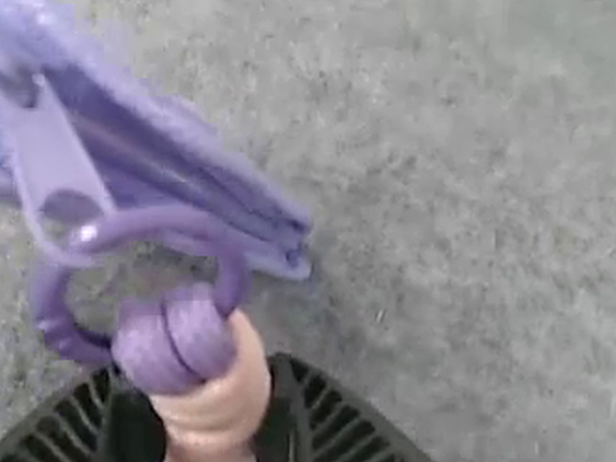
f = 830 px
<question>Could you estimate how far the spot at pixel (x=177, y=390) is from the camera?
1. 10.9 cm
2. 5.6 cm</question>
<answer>1.</answer>
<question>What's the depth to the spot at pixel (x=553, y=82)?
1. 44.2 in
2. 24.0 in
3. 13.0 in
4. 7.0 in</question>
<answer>3.</answer>
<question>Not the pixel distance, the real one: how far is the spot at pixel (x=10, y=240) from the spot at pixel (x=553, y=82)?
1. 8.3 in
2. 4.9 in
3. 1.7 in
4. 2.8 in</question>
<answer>1.</answer>
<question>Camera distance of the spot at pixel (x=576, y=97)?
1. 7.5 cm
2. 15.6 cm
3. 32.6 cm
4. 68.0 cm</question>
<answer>3.</answer>
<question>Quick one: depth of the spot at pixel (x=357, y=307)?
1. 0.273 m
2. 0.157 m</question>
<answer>1.</answer>
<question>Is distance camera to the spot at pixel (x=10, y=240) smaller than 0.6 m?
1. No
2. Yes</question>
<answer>2.</answer>
